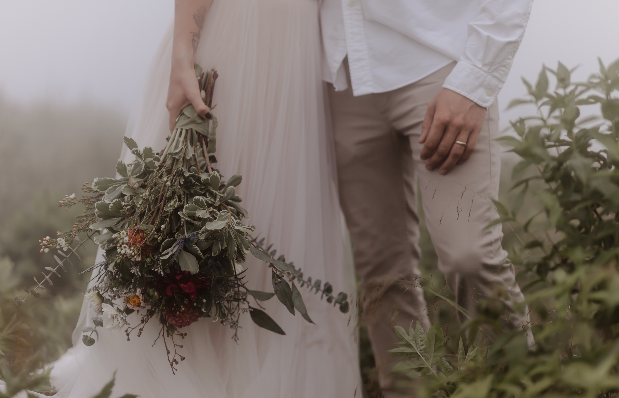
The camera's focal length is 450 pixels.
What would you say the width of the eucalyptus branch at <55, 269> is? In centimetres, please. -> 6.0
I'm about to grab the bridal bouquet. How wide is it? In centimetres, please. -> 49.3
which is deeper the bridal bouquet or the khaki trouser -> khaki trouser
For a 79 cm opening, is the khaki trouser narrow enough? Reply YES or NO. -> YES
What distance separates the shirt cuff at <473, 84> from the camera? In centimetres, please. -> 91.4
